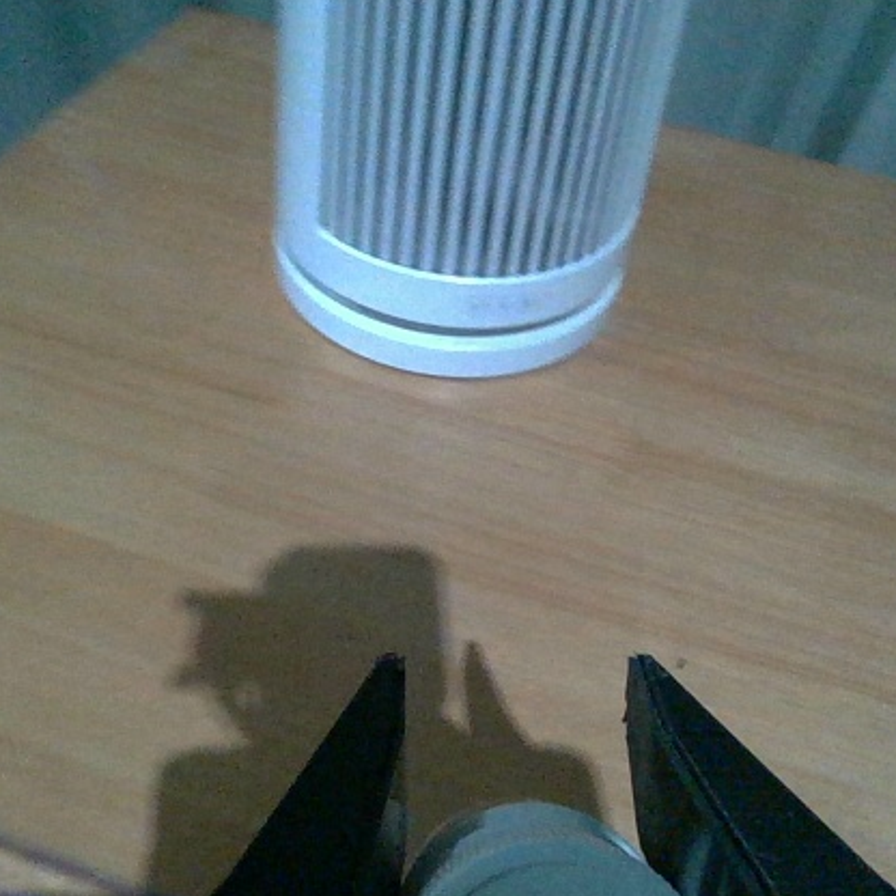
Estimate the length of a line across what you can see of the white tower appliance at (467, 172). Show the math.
Physical size ≈ 11.5 cm
Opposite edges: (277, 169), (648, 175)
Apparent size = √((648 - 277)² + (175 - 169)²) = 371 px
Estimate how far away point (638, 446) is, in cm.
26.9
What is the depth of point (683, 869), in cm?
8.2
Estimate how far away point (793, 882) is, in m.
0.066
